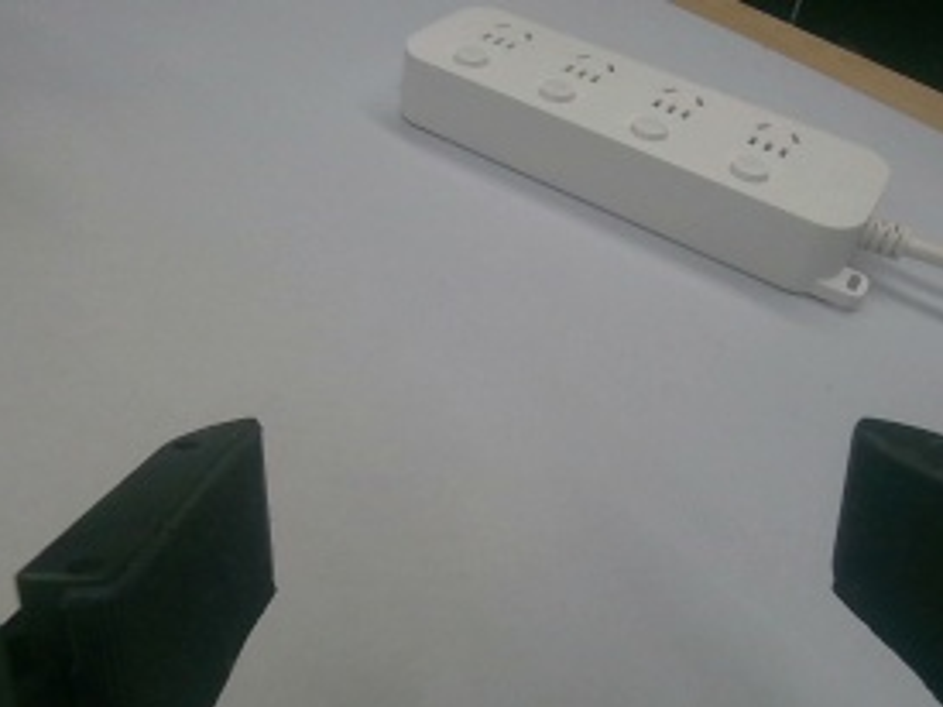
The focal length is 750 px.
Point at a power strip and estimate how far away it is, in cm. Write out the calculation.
Pixel: (738, 180)
Edge pixels: (406, 57), (857, 231)
Size in the image = √((857 − 406)² + (231 − 57)²) = 483 px
True size ≈ 18.8 cm
Distance = focal length × true size ÷ size in the image = 750 × 18.8 ÷ 483 = 29.2 cm
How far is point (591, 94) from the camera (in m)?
0.300
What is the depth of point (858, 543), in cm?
9.4
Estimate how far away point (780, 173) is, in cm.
27.5
